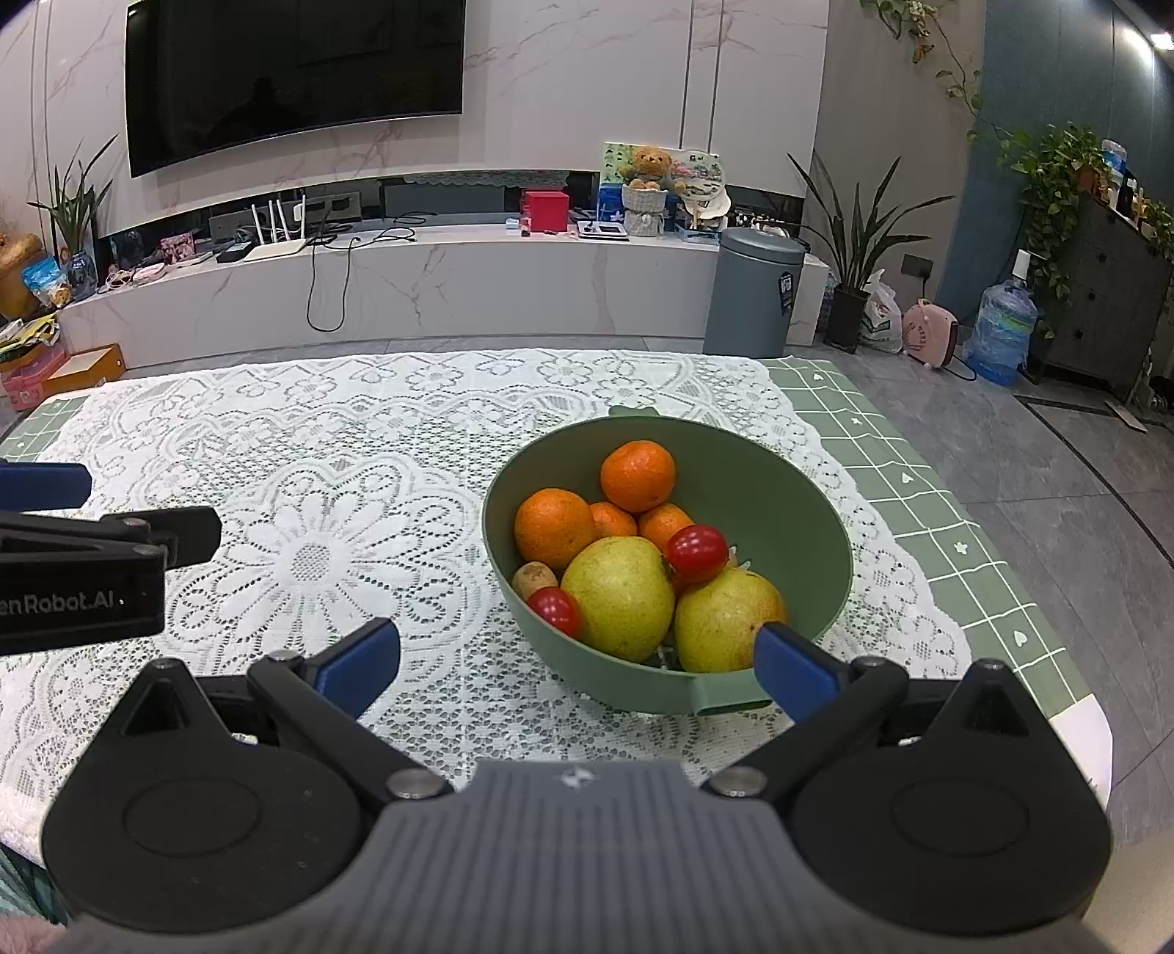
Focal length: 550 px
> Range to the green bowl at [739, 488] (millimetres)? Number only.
352
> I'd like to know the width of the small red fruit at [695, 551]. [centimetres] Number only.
3
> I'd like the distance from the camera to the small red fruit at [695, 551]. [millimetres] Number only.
280
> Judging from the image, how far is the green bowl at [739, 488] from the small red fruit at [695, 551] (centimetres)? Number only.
9
